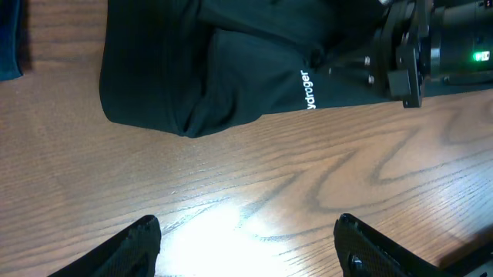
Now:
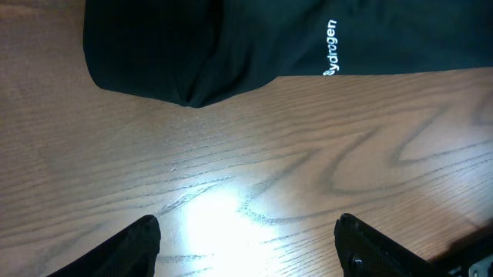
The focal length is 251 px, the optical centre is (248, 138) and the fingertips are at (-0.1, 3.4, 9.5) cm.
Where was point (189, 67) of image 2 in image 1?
[186, 104]
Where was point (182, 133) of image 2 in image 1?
[182, 160]
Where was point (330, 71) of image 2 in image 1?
[308, 108]
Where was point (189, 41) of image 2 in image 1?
[185, 84]
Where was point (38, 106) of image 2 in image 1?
[59, 140]
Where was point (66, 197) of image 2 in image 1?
[79, 220]
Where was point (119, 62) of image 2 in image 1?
[128, 101]
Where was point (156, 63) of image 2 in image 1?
[158, 101]
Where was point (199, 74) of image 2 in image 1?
[194, 110]
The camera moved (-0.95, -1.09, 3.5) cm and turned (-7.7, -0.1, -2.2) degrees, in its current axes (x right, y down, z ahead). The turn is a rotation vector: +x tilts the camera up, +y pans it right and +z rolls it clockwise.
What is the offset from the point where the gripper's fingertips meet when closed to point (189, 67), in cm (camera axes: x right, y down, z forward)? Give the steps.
Match in image 1: (186, 104)
Lens distortion: small
With the camera's turn undone = (186, 104) rotated by (7.7, 0.1, 2.2) degrees = (187, 66)
Shift in x = 187 - 189 = -2 px, too small to triangulate
Depth: about 20.9 cm
Right of the camera = (x - centre x) * depth / focal length = (189 - 248) * 20.9 / 251 = -4.9 cm
Down from the camera = (y - centre y) * depth / focal length = (67 - 138) * 20.9 / 251 = -5.9 cm
From the fingertips = (right, down, depth) - fingertips = (-4.9, -5.9, 20.9) - (-0.1, 3.4, 9.5) = (-4.8, -9.3, 11.4) cm
Between the fingers? no
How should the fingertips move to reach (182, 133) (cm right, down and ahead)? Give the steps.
Match in image 1: (182, 160)
Lens distortion: small
With the camera's turn undone = (182, 160) rotated by (7.7, 0.1, 2.2) degrees = (182, 124)
Shift in y = 124 - 133 = -9 px, too small to triangulate
Depth: about 23.4 cm
Right of the camera = (x - centre x) * depth / focal length = (182 - 248) * 23.4 / 251 = -6.2 cm
Down from the camera = (y - centre y) * depth / focal length = (133 - 138) * 23.4 / 251 = -0.5 cm
From the fingertips = (right, down, depth) - fingertips = (-6.2, -0.5, 23.4) - (-0.1, 3.4, 9.5) = (-6.1, -3.9, 13.9) cm
Between the fingers? no
